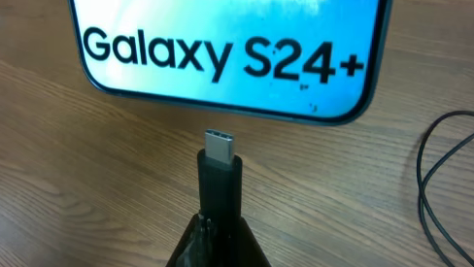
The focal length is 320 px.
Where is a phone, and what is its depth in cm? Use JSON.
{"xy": [228, 26], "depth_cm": 6.8}
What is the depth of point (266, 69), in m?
0.07
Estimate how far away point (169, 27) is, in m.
0.07
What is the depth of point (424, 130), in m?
0.40
